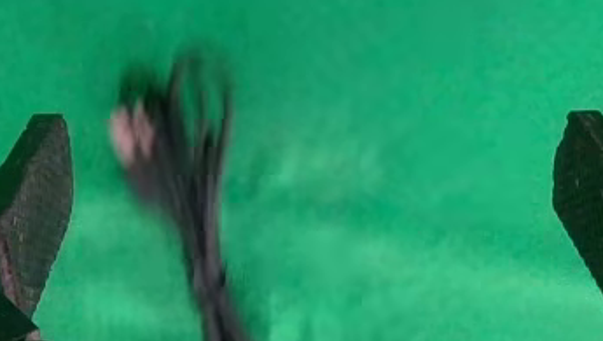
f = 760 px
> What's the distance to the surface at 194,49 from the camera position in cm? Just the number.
23.8
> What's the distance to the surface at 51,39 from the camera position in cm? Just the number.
22.8
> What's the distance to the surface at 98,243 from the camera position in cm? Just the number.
24.2
